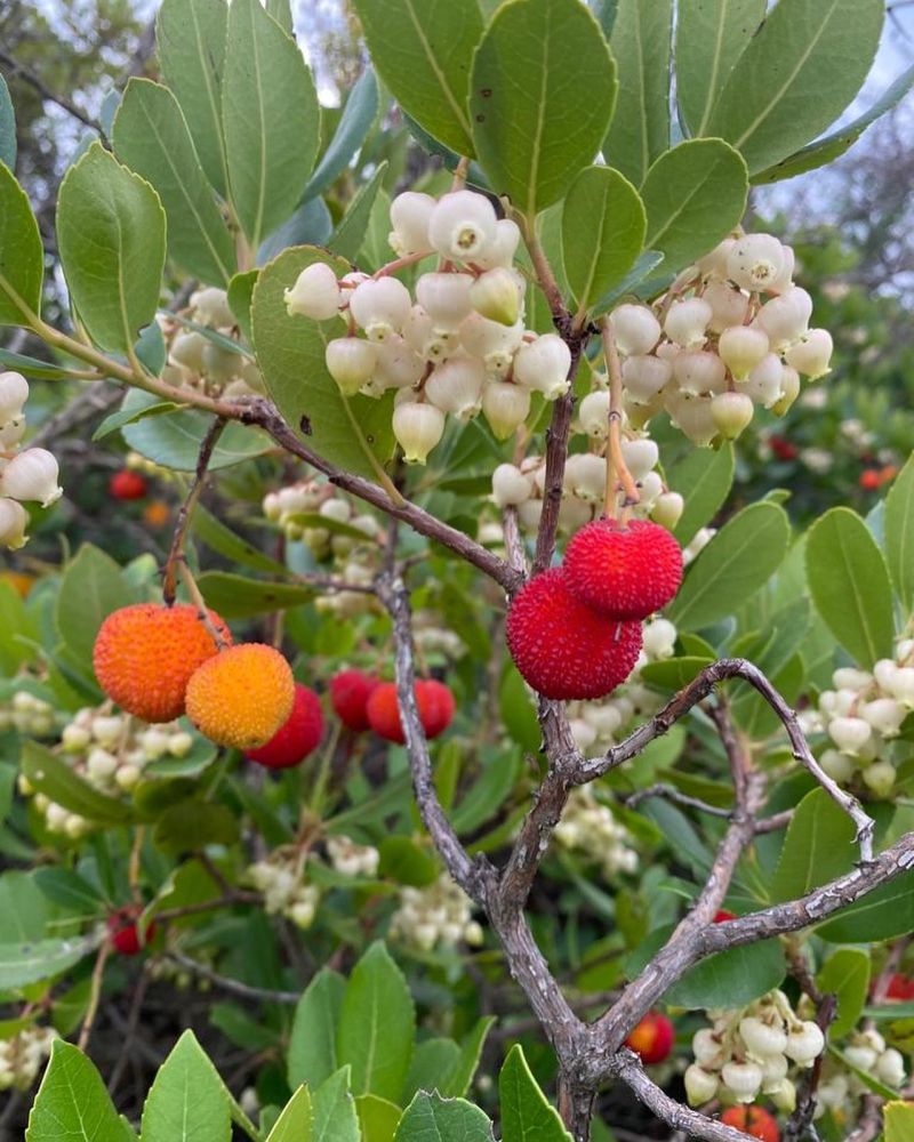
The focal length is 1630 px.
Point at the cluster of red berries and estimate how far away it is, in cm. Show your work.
Pixel: (593, 608)
Opposite edges: (531, 685), (659, 525)
Size in the image = √((659 − 531)² + (685 − 525)²) = 205 px
Physical size ≈ 2.8 cm
Distance = focal length × physical size / size in the image = 1630 × 2.8 / 205 = 22.3 cm
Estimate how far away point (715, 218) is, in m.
0.22
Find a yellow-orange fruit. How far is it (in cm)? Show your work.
Pixel: (153, 657)
Opposite edges: (106, 693), (214, 611)
Size in the image = √((214 − 106)² + (693 − 611)²) = 136 px
Physical size ≈ 2.2 cm
Distance = focal length × physical size / size in the image = 1630 × 2.2 / 136 = 26.4 cm
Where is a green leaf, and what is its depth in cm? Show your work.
Pixel: (311, 377)
Opposite edges: (263, 270), (368, 477)
Size in the image = √((368 − 263)² + (477 − 270)²) = 232 px
Physical size ≈ 3.4 cm
Distance = focal length × physical size / size in the image = 1630 × 3.4 / 232 = 23.9 cm
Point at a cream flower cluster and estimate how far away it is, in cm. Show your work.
Pixel: (439, 324)
Opposite edges: (322, 263), (526, 418)
Size in the image = √((526 − 322)² + (418 − 263)²) = 256 px
Physical size ≈ 3.4 cm
Distance = focal length × physical size / size in the image = 1630 × 3.4 / 256 = 21.6 cm
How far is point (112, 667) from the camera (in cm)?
26.5
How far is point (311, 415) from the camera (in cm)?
24.1
